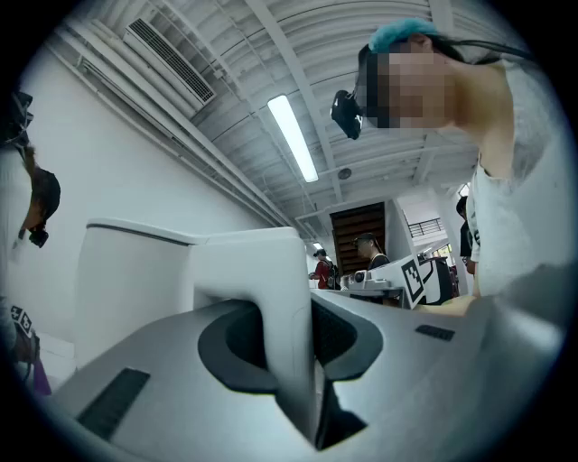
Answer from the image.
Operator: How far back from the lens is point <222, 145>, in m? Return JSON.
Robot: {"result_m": 1.58}
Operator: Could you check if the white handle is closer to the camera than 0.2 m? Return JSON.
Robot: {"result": true}
